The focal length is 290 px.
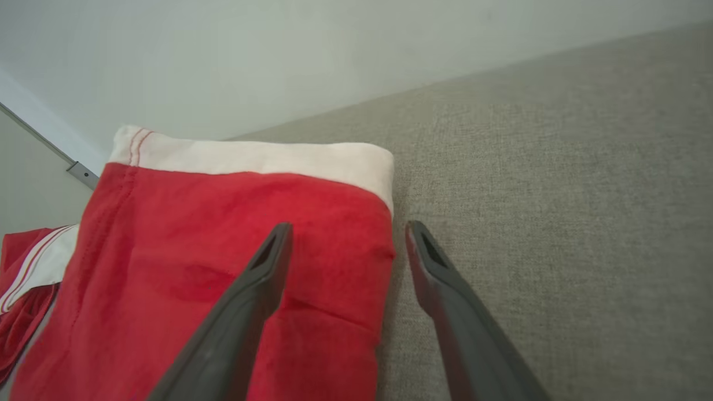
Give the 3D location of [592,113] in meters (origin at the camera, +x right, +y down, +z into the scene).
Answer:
(0.145, -0.054, 0.170)

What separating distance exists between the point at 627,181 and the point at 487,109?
10.9 centimetres

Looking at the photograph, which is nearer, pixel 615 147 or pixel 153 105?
pixel 615 147

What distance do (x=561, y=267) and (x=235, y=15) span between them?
1.628 ft

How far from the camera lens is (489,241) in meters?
0.133

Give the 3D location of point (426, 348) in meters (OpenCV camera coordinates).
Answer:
(0.027, 0.058, 0.111)

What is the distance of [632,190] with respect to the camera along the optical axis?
126 millimetres

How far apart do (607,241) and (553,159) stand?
5.6 centimetres

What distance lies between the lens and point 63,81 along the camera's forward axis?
24.06 inches

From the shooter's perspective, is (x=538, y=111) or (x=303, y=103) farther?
(x=303, y=103)

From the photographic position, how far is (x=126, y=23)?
1.535 feet

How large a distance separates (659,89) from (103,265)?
336mm

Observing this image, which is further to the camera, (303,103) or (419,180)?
(303,103)

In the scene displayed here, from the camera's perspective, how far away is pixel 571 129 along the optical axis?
16.6 cm

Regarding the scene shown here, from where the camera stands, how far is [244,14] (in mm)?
406

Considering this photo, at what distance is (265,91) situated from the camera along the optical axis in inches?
19.53

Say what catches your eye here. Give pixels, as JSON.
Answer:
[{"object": "garment", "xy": [220, 270]}]

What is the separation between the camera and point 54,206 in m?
0.804
